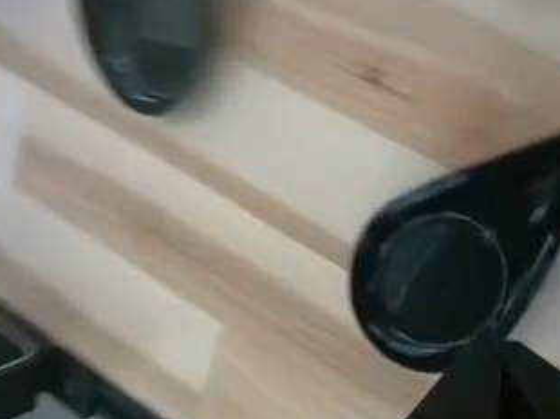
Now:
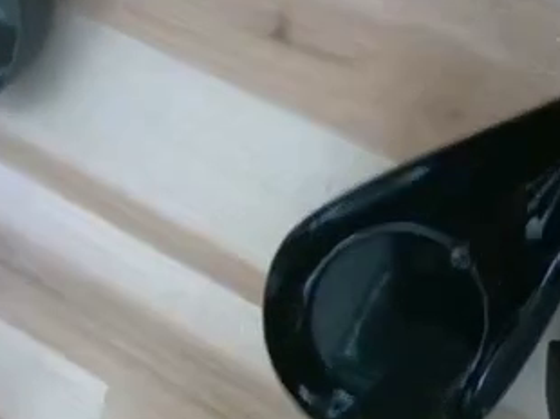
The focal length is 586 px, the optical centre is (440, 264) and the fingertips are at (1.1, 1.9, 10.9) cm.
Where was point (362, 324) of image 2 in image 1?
[421, 280]
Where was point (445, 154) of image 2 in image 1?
[481, 168]
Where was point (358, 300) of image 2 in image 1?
[419, 264]
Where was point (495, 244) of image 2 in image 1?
[511, 228]
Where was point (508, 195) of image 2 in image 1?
[521, 194]
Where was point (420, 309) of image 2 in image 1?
[461, 270]
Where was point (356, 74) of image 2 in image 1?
[422, 108]
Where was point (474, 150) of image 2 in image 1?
[499, 166]
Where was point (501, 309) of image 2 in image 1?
[515, 270]
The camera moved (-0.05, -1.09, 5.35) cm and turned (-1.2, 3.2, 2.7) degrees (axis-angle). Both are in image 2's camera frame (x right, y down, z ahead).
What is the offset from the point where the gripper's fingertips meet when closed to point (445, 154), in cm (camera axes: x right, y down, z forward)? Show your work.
Match in image 1: (481, 168)
Lens distortion: small
Corrected for the turn = (481, 168) rotated by (1.2, -3.2, -2.7) degrees = (443, 155)
Shift in x = 443 - 445 = -2 px, too small to triangulate
Depth by eye: about 9.6 cm
Right of the camera = (x - centre x) * depth / focal length = (445 - 440) * 9.6 / 586 = 0.1 cm
Down from the camera = (y - centre y) * depth / focal length = (154 - 264) * 9.6 / 586 = -1.8 cm
Offset = (right, down, depth) - fingertips = (0.1, -1.8, 9.6) - (1.1, 1.9, 10.9) = (-1.0, -3.7, -1.3) cm
Between the fingers? no
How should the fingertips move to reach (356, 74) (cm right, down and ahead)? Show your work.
Match in image 1: (422, 108)
Lens distortion: small
Corrected for the turn = (422, 108) rotated by (1.2, -3.2, -2.7) degrees = (381, 96)
Shift in x = 381 - 356 = 25 px
Pixels from centre = 381 - 440 = -59 px
Depth = (focal length * move right - pixels from centre * move ahead) / shift = (586 * (-0.05) - (-59) * 5.35) / 25 = (-29.3 - (-315.65)) / 25 = 286.35 / 25 = 11.5 cm
Right of the camera = (x - centre x) * depth / focal length = (356 - 440) * 11.5 / 586 = -1.6 cm
Down from the camera = (y - centre y) * depth / focal length = (74 - 264) * 11.5 / 586 = -3.7 cm
Offset = (right, down, depth) - fingertips = (-1.6, -3.7, 11.5) - (1.1, 1.9, 10.9) = (-2.7, -5.6, 0.6) cm
Between the fingers? no
